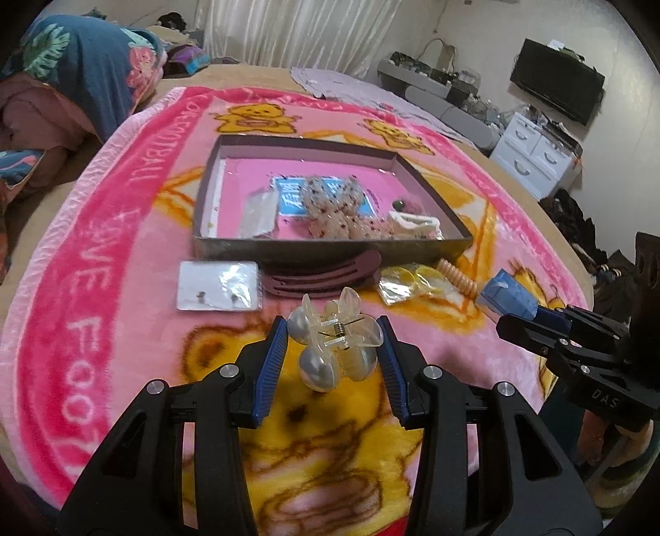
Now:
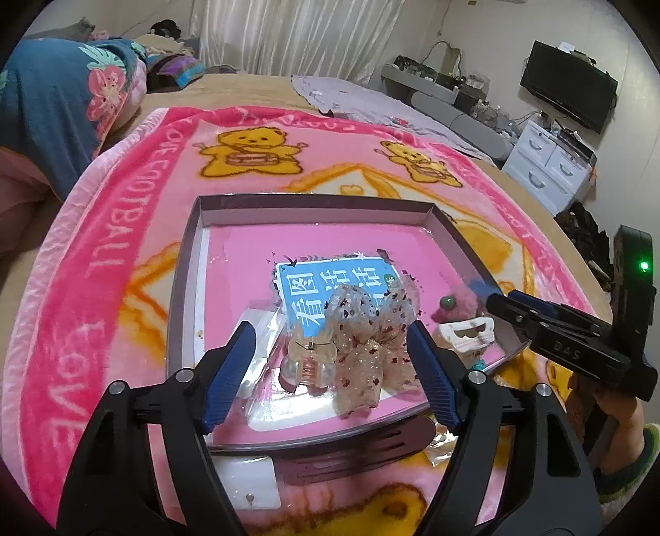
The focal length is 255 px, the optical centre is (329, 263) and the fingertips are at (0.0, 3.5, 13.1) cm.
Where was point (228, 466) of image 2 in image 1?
[222, 268]
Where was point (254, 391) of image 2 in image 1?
[251, 234]
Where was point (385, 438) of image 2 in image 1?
[343, 267]
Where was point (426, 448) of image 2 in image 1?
[377, 284]
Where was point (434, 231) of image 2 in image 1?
[398, 173]
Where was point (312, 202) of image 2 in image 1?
[302, 144]
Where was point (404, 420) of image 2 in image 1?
[357, 248]
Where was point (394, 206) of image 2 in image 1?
[365, 152]
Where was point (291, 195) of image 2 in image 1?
[286, 138]
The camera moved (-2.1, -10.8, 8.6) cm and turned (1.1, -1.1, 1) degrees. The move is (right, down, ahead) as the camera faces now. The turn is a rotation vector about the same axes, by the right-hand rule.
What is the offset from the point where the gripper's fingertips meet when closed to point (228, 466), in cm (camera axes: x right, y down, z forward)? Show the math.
In image 1: (222, 268)
Lens distortion: too large to triangulate
Depth ≈ 10.2 cm
Right of the camera ≈ -5.8 cm
Down from the camera ≈ 11.7 cm
From the fingertips = (right, down, depth) − fingertips = (-5.8, 11.7, 10.2) − (0.0, 3.5, 13.1) = (-5.8, 8.2, -2.9) cm
Between the fingers? no
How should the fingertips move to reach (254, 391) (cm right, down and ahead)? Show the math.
In image 1: (251, 234)
Lens distortion: too large to triangulate
Depth ≈ 15.0 cm
Right of the camera ≈ -5.0 cm
Down from the camera ≈ 8.6 cm
From the fingertips = (right, down, depth) − fingertips = (-5.0, 8.6, 15.0) − (0.0, 3.5, 13.1) = (-5.0, 5.1, 1.9) cm
Between the fingers? no
